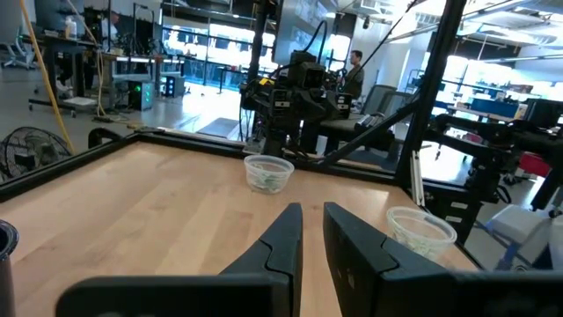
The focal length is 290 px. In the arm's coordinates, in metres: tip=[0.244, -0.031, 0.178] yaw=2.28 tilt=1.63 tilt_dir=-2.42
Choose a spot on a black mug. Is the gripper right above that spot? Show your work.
Black mug: at (9, 232)
Where the gripper would land: below the image
Error right in the image ≈ -0.211 m
Error up in the image ≈ 0.097 m
Image right, in the arm's axes = (cos(yaw), sin(yaw)) = (cos(2.28), sin(2.28)) = (-0.651, 0.759)
Image up, in the arm's axes = (-sin(yaw), cos(yaw)) = (-0.759, -0.651)
Move = error right × image right + error up × image up = -0.211 × (-0.651, 0.759) + 0.097 × (-0.759, -0.651) = (0.064, -0.223) m
Goal = tip + move = (0.244, -0.031) + (0.064, -0.223) = (0.308, -0.254) m
Length of the move = √(0.064² + (-0.223)²) = 0.232 m
Lined up (within 0.02 m)? 0.232 ≥ 0.02, so no
